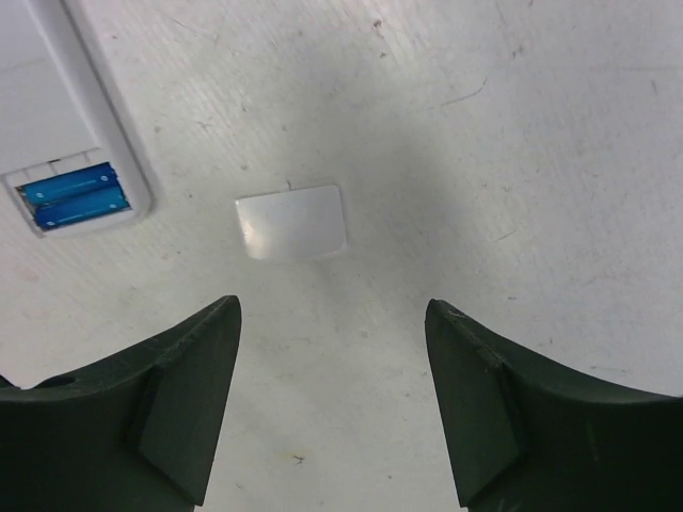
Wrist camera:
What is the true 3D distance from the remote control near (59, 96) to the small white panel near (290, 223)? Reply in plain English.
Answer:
Roughly 103 millimetres in a straight line.
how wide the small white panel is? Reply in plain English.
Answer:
The small white panel: about 35 millimetres.
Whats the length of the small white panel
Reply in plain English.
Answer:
Looks like 49 millimetres.
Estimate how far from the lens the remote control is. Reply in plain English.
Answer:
Its depth is about 157 millimetres.
